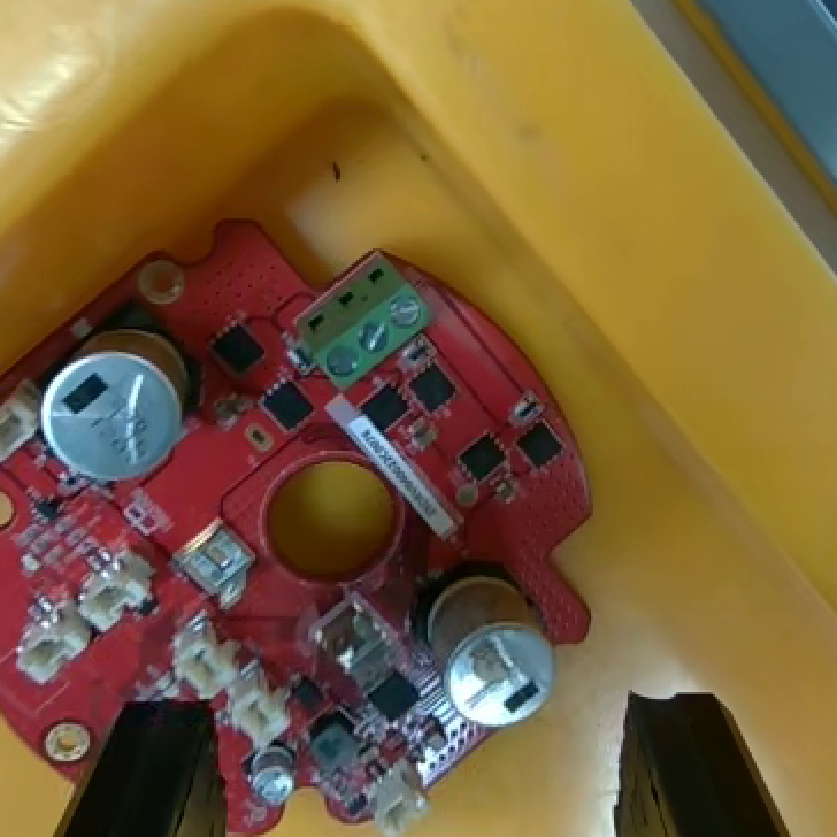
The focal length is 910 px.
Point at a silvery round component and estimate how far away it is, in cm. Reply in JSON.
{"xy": [116, 405], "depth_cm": 11.0}
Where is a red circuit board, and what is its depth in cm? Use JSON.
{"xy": [231, 456], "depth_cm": 13.0}
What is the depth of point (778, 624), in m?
0.148
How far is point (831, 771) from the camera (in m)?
0.154
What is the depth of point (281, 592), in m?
0.135
